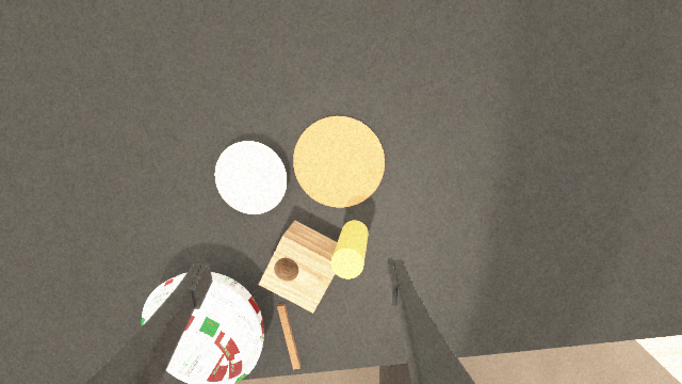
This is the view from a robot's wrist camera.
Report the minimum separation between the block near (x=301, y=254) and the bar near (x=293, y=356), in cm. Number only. 4
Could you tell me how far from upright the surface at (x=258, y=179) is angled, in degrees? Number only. 90
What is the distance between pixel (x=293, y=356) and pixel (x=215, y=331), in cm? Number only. 11
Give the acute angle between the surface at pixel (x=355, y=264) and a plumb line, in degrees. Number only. 90
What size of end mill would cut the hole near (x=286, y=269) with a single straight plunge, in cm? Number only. 3
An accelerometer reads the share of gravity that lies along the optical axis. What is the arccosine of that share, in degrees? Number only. 15
